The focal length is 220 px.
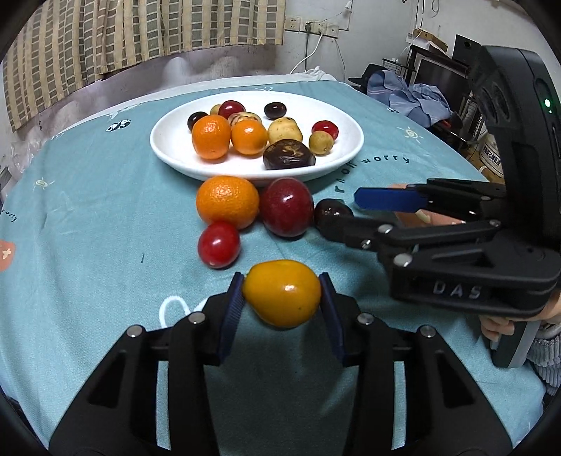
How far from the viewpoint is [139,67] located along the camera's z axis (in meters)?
0.625

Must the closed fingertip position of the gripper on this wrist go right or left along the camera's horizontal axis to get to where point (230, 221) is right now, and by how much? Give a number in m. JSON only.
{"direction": "left", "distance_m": 0.033}

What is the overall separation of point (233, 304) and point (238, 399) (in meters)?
0.057

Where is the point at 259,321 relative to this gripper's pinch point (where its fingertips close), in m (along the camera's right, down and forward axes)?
(-0.012, 0.024, -0.013)

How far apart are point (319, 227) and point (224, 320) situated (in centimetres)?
9.8

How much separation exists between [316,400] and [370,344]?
60 millimetres

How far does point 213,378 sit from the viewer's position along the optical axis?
3.60 inches

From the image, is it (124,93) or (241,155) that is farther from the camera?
(124,93)

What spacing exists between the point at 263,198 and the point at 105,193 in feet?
0.599

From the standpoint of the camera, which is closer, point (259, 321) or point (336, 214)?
point (259, 321)

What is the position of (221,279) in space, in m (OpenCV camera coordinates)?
(-0.038, 0.037, 0.133)

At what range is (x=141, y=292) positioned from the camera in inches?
4.67

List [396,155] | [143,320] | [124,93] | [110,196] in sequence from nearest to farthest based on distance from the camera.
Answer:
1. [143,320]
2. [110,196]
3. [396,155]
4. [124,93]

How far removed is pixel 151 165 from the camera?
0.211 meters

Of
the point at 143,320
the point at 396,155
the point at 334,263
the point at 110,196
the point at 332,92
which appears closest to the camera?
the point at 143,320

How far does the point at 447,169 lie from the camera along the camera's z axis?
0.232 m

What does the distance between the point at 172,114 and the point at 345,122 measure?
23.9cm

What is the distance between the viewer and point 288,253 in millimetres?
150

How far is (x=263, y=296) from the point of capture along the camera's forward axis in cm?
10.0

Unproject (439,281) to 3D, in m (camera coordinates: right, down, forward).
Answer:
(0.058, 0.022, 0.061)

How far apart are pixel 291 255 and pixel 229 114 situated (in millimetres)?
195

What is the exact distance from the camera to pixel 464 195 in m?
0.101

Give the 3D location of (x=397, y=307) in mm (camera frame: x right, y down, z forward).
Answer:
(79, 57, 122)

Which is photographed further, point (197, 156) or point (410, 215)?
point (197, 156)

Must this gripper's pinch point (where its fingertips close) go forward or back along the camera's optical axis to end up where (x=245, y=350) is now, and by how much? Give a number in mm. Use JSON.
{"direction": "back", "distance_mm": 26}

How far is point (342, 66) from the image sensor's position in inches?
40.44

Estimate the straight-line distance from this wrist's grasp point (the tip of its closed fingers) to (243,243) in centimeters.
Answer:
4.0
